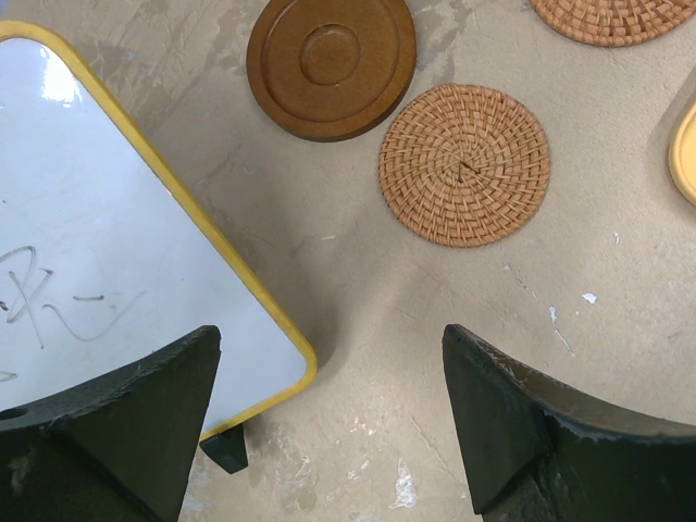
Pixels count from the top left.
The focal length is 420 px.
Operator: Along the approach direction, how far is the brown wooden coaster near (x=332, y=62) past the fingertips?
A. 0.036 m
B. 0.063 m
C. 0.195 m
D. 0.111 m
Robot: C. 0.195 m
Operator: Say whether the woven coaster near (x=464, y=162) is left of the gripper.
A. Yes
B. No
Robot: B. No
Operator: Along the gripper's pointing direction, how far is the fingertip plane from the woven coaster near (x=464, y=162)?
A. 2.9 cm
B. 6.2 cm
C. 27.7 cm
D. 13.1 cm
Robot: D. 13.1 cm
